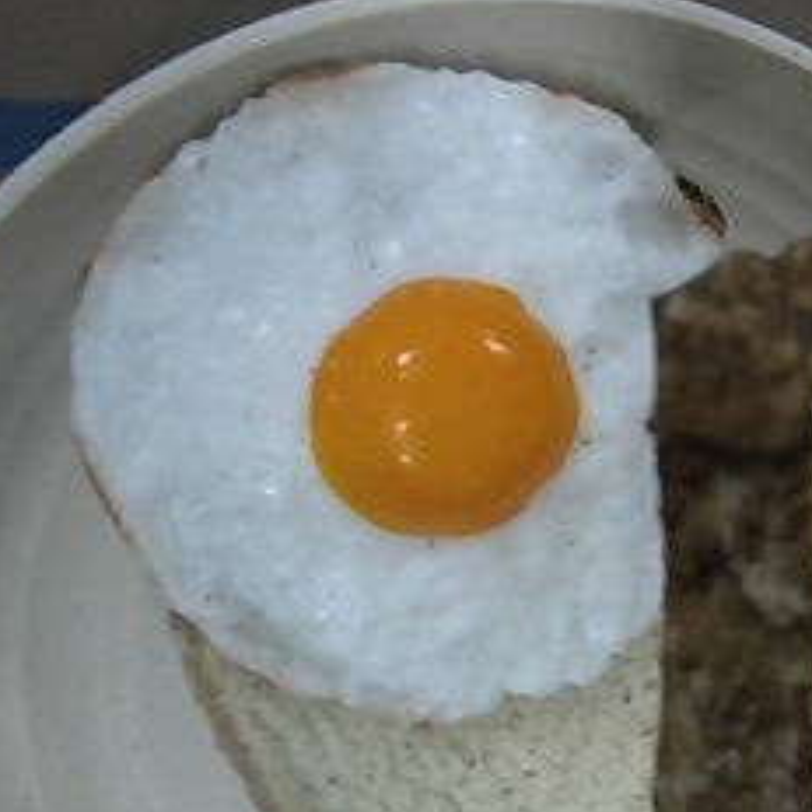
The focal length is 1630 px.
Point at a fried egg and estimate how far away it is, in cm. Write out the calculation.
Location: (362, 337)
Opposite edges: (327, 694), (432, 73)
Size in pixels = √((432 - 327)² + (694 - 73)²) = 630 px
Real size ≈ 8.6 cm
Depth = focal length · real size / size in pixels = 1630 · 8.6 / 630 = 22.3 cm
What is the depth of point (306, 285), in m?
0.21
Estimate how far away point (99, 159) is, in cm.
20.8
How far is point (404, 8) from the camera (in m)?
0.21
